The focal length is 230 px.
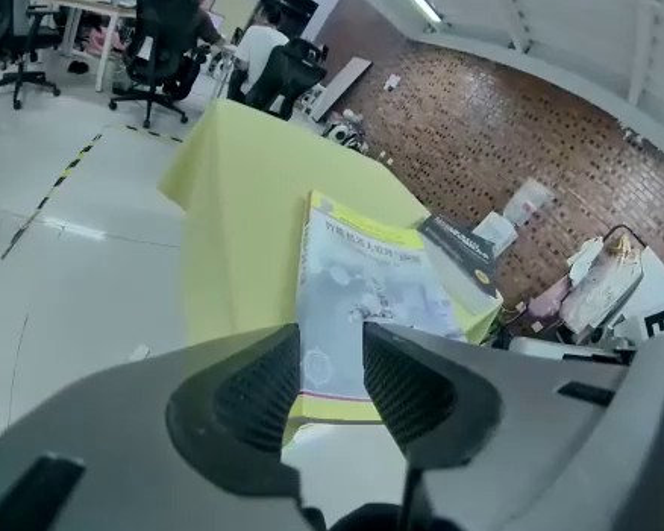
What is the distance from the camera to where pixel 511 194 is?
207.8 cm

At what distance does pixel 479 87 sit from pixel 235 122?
349.6 cm

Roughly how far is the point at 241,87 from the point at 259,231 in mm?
2136

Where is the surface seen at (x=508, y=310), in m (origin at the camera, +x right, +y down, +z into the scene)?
(1.870, 0.553, 2.145)

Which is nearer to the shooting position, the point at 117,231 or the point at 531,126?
the point at 117,231

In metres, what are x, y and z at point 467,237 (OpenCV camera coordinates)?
(0.334, -0.059, 0.516)

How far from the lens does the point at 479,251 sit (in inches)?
19.02

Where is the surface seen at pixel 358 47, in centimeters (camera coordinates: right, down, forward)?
(66.2, -512.6, 391.7)

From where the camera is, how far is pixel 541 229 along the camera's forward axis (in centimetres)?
184.3

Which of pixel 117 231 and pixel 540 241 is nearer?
pixel 117 231

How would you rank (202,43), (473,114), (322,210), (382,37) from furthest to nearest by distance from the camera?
(382,37)
(473,114)
(202,43)
(322,210)

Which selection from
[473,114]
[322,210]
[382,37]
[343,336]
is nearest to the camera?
[343,336]

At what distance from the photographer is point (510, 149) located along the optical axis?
6.623ft

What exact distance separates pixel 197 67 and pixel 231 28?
2.557 ft

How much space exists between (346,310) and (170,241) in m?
1.089

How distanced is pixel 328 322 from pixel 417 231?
280 mm

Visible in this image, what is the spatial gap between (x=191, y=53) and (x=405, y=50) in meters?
3.853

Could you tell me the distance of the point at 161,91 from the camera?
4.724 ft

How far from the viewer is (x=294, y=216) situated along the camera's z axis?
0.270 meters

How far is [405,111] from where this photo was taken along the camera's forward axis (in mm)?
3095

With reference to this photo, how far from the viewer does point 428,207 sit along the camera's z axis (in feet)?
9.490

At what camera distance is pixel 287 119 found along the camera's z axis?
1796 millimetres
